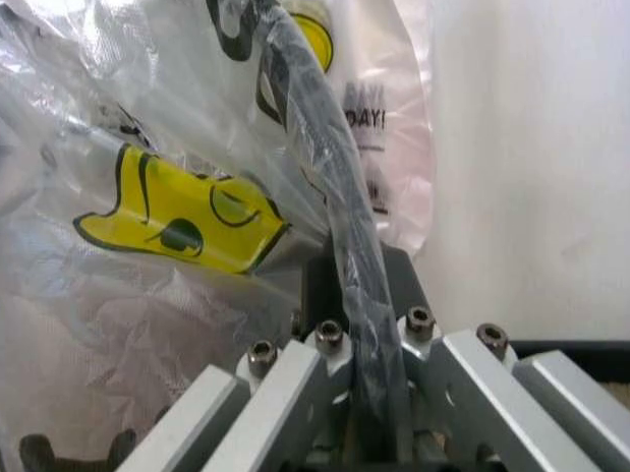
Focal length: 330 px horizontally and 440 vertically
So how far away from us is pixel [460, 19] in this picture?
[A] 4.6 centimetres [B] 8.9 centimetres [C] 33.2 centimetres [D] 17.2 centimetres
C

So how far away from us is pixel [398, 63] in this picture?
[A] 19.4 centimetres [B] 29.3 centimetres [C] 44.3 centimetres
B

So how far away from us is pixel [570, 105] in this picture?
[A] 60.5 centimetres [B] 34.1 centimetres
B

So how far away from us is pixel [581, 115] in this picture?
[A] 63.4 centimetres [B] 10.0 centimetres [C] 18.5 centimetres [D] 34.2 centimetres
D

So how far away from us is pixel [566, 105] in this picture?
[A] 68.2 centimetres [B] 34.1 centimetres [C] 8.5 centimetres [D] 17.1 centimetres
B

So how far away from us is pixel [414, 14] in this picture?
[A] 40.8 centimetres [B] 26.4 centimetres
B

